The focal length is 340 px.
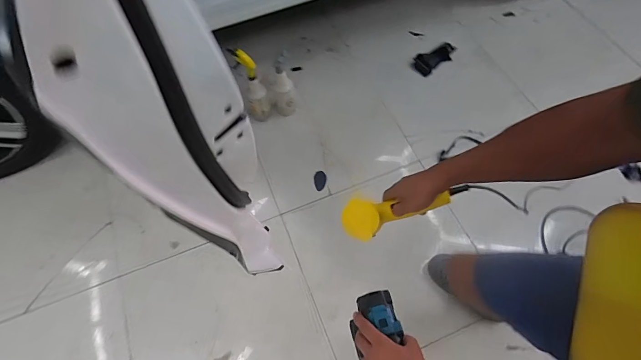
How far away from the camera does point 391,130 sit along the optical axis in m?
1.458

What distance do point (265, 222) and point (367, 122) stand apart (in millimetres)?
619

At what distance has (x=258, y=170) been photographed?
1.328 m

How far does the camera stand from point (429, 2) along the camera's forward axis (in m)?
1.602

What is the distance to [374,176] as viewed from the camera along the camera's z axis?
4.513ft

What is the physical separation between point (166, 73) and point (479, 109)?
1.490 m

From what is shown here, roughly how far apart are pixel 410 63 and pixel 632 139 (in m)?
1.344

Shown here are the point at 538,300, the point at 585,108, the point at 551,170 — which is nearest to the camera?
the point at 585,108

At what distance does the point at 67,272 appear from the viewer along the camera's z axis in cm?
126.9

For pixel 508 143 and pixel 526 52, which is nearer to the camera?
pixel 508 143

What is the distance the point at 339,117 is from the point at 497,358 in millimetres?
1049

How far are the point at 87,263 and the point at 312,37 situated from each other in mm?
1353

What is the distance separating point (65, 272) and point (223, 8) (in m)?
1.145

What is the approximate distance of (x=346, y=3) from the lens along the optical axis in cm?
146.0

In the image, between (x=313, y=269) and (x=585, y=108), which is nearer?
(x=585, y=108)

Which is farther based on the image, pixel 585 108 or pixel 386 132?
pixel 386 132

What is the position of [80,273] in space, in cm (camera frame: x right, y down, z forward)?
(-90.7, 35.5, 127.8)

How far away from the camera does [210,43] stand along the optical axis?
0.310 metres

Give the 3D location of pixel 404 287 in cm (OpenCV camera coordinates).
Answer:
(30.3, 38.8, 121.9)

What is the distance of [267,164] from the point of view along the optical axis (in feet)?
4.445

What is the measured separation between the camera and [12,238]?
4.198 feet

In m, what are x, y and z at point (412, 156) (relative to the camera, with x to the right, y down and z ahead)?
(0.380, -0.099, 1.401)

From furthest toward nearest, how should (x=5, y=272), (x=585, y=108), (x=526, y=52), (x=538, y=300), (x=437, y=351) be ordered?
(x=526, y=52) → (x=5, y=272) → (x=437, y=351) → (x=538, y=300) → (x=585, y=108)
